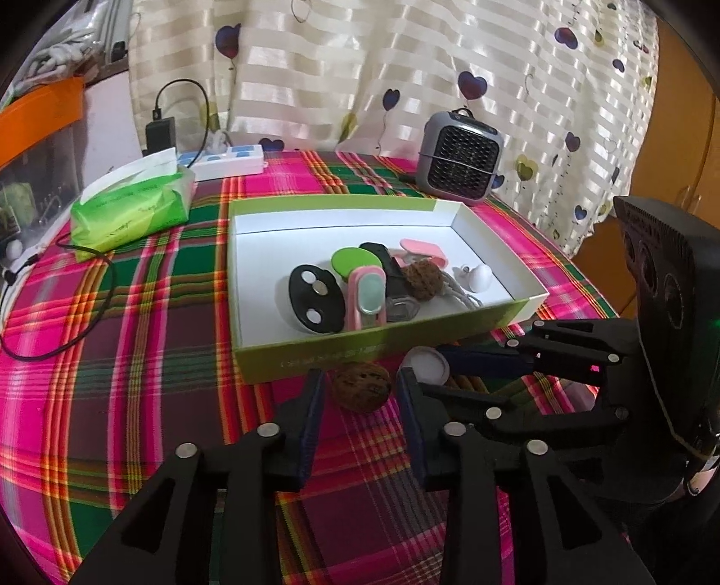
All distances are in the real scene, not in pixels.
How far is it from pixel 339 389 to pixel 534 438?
0.092 m

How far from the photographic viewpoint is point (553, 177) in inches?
25.84

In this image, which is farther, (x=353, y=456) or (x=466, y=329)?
(x=466, y=329)

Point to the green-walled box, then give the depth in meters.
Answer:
(314, 356), 0.136 meters

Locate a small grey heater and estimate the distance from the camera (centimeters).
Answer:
(458,155), 32.7 centimeters

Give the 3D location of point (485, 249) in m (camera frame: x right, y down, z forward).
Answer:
(0.132, -0.058, 0.265)

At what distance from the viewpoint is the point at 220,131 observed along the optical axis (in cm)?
31.9

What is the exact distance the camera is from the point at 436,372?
0.148 meters

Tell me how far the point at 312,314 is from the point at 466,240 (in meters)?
0.210

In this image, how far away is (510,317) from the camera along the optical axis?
0.198 m

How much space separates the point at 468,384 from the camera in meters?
0.164

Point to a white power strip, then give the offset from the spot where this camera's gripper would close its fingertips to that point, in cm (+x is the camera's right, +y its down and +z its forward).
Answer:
(224, 162), offset (-17.9, -22.4, 17.0)

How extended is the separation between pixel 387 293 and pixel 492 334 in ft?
0.310

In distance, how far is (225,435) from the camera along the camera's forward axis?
116 millimetres

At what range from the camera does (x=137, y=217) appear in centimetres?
18.3

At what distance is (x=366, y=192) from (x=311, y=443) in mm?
318

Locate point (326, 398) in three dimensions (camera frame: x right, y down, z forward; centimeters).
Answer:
(-1.8, 5.0, 14.3)

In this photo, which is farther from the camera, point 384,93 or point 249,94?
point 384,93

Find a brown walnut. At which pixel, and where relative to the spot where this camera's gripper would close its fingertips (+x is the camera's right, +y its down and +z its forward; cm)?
(360, 390), offset (0.0, 0.6, -0.3)

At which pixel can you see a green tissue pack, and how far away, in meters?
[134,211], 0.183 meters

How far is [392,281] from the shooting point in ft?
0.608

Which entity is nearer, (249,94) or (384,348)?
(384,348)

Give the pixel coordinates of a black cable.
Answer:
(114,282)
